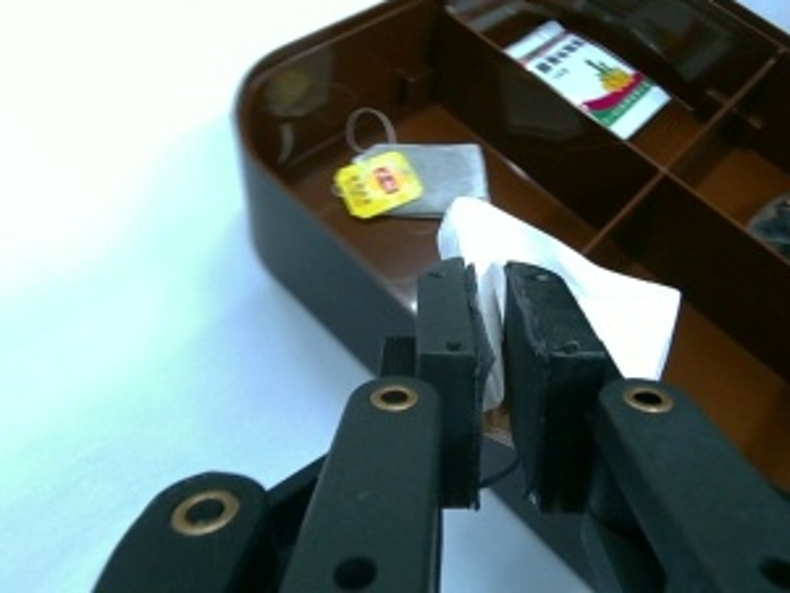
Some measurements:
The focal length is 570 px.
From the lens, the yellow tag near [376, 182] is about 9.7 inches away.
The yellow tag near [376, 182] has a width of 1.3 inches.
